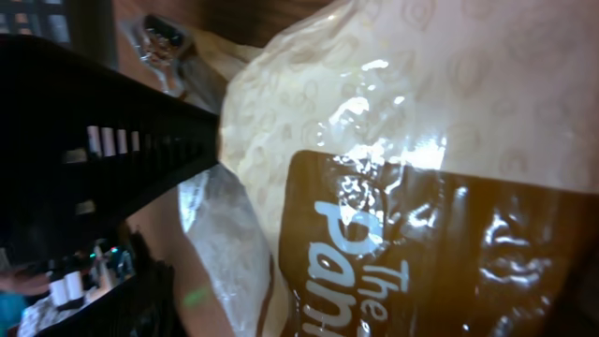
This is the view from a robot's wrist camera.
Q: Checking: how far is the bag at pixel (x=422, y=168) from my camera right now (millimetres)? A rough figure will do. Number only.
A: 78
Q: Find the real distance, not the image one, between point (x=513, y=120) and the bag at pixel (x=422, y=168). (Unit: millimetres) A rough figure will do. Number only.
A: 22
Q: Can you tell how far point (x=582, y=237) is from the camera (millimetres)? A rough figure will do. Number only.
A: 64
Q: Along the viewing direction, how far away is point (x=489, y=86) (millimetres)? A rough figure will do. Number only.
A: 67
Q: So how far away from us is point (x=546, y=19) in this picture (millimetres)? A rough figure will do. Number only.
A: 61
Q: the depth at point (x=518, y=157) (millimetres)? A rough figure will do. Number only.
A: 66
